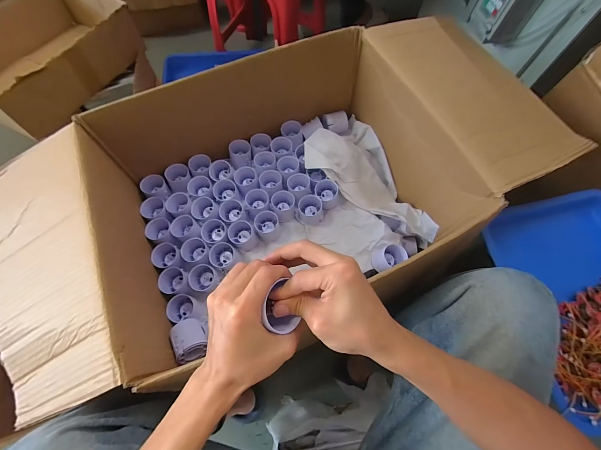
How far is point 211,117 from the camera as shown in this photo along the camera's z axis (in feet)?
2.43

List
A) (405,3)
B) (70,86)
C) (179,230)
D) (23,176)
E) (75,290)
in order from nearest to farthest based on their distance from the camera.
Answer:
(75,290) < (23,176) < (179,230) < (70,86) < (405,3)

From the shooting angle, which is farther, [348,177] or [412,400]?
[348,177]

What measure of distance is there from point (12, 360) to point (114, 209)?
24.5 cm

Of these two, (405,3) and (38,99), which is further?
(405,3)

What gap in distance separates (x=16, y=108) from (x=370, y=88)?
75.9cm

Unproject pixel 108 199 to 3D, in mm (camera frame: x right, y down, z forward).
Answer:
(-316, -42, 455)

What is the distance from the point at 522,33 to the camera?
2.578 ft

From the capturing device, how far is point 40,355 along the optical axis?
1.186 ft

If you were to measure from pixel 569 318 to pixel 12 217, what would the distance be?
0.88m

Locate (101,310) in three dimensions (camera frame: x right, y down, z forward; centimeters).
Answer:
(-24.3, 10.5, 33.6)

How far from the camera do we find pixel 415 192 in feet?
2.10

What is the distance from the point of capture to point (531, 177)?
418mm

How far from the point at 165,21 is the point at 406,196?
53.22 inches

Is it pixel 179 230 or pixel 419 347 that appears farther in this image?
pixel 179 230

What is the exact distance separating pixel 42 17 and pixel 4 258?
77.4cm

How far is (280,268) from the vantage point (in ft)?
0.88

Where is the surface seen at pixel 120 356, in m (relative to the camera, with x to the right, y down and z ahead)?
(-0.208, 0.152, 0.318)

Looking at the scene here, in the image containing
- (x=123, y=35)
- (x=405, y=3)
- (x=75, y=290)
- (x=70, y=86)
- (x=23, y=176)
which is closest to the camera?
(x=75, y=290)

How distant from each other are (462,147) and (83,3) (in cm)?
102.7

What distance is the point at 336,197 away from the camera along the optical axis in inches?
25.52

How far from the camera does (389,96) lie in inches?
23.05

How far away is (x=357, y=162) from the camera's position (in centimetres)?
68.4
